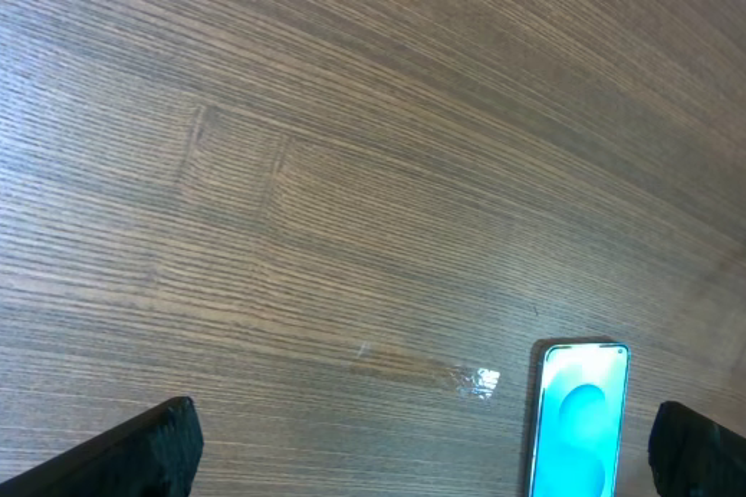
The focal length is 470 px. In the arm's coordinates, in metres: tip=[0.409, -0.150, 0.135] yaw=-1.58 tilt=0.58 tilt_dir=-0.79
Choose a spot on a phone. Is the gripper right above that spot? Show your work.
Phone: at (581, 387)
Going straight down, the gripper lands at: (305, 310)
Gap right in the image ~ 0.172 m
Gap up in the image ~ -0.058 m
Image right, in the arm's axes = (cos(yaw), sin(yaw)) = (cos(-1.58), sin(-1.58)) = (-0.009, -1.000)
Image up, in the arm's axes = (-sin(yaw), cos(yaw)) = (1.000, -0.009)
Move = gap right * image right + gap up * image up = 0.172 * (-0.009, -1.000) + (-0.058) * (1.000, -0.009) = (-0.060, -0.171) m
Target = tip + move = (0.409, -0.150) + (-0.060, -0.171) = (0.349, -0.321) m
Distance to move = sqrt((-0.060)**2 + (-0.171)**2) = 0.181 m
Lined up (within 0.02 m)? 0.181 >= 0.02, so no
